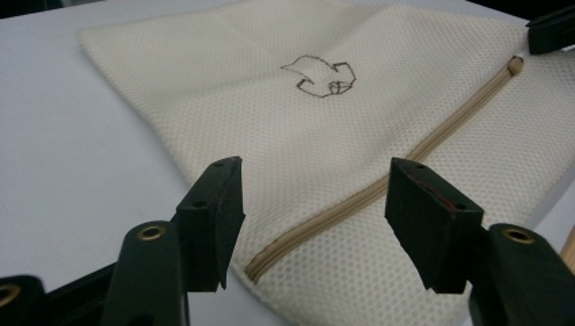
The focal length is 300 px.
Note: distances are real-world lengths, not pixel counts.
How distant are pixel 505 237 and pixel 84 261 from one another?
7.08 inches

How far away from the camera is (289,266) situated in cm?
14.8

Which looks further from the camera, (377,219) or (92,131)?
(92,131)

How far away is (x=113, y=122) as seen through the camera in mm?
221

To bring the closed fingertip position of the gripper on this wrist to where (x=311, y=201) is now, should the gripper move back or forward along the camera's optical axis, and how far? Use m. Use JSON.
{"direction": "forward", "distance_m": 0.059}

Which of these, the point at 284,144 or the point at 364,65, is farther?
the point at 364,65

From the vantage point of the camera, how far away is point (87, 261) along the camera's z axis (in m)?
0.15

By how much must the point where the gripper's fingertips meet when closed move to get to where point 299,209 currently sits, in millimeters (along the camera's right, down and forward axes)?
(-3, 19, 55)

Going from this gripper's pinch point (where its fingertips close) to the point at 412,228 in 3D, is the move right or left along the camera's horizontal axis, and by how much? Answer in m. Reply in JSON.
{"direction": "right", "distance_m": 0.026}

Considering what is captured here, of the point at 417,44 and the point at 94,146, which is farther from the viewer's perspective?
the point at 417,44

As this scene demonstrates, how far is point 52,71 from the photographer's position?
0.26 meters

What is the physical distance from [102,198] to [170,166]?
43 mm

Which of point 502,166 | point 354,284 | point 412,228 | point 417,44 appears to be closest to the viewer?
point 412,228

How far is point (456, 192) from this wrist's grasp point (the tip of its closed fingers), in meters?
0.05

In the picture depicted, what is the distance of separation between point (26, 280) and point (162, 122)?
0.555 feet

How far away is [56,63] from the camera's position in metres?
0.27

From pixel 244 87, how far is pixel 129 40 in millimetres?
145

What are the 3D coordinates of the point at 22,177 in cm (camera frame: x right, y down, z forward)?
(-16.7, 0.9, 18.3)

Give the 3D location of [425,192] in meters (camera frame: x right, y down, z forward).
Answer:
(0.037, 0.008, 0.079)

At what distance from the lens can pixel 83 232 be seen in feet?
0.53

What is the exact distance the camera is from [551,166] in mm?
200

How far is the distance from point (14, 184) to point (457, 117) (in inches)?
11.91

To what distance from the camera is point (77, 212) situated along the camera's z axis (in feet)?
0.56

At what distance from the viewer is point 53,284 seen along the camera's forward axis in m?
0.14

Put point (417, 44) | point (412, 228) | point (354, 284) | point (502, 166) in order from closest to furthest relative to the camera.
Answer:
point (412, 228) < point (354, 284) < point (502, 166) < point (417, 44)

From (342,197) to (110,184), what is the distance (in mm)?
144

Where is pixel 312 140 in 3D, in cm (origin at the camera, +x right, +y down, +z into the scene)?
(1.8, -1.7, 21.8)
